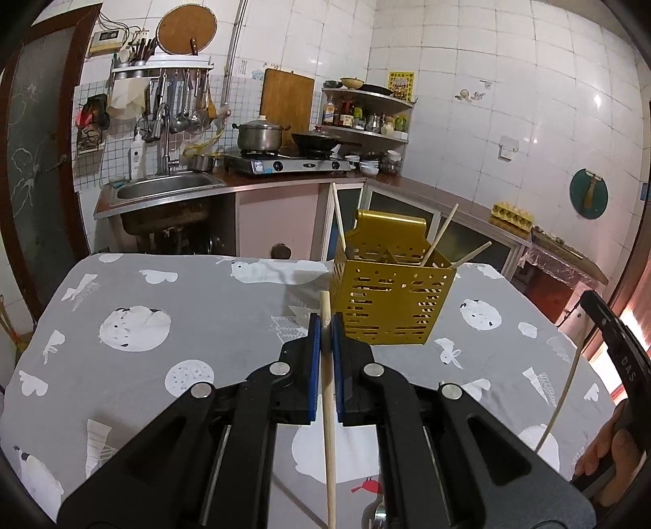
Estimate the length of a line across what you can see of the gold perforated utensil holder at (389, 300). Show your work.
True size ≈ 18.3 cm
Edges: (381, 344), (403, 215)
Apparent size = √((403 − 381)² + (344 − 215)²) = 131 px
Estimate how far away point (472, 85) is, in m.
1.299
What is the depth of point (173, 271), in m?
0.401
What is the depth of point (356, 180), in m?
1.537
